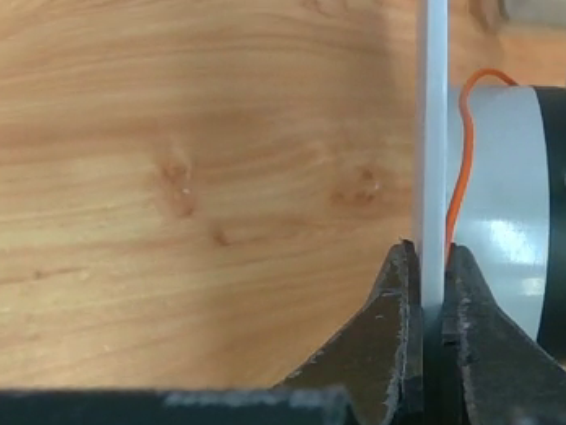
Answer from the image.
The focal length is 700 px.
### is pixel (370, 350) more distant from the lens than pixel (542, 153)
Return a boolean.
false

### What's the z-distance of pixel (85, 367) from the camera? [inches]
13.0 inches

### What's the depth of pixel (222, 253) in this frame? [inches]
13.5 inches

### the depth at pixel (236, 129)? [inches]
13.8 inches

